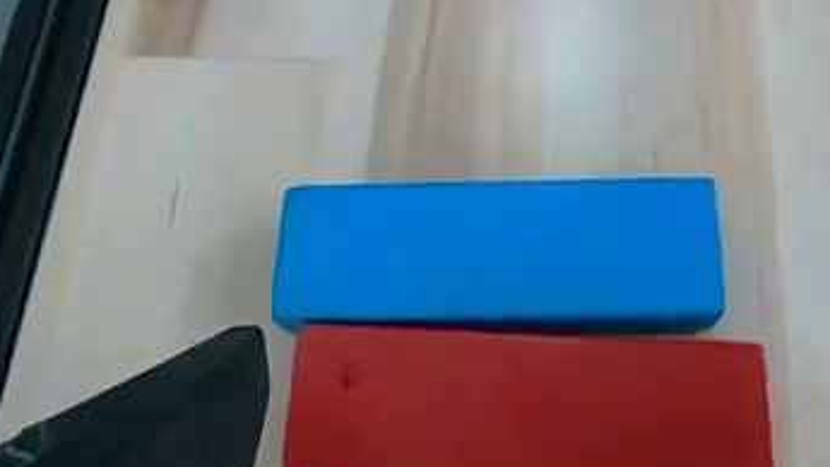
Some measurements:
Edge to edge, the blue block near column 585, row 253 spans 2.5 cm.
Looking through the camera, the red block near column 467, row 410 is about 12.3 cm away.
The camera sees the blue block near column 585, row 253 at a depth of 13.0 cm.
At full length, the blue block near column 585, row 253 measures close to 7.4 cm.
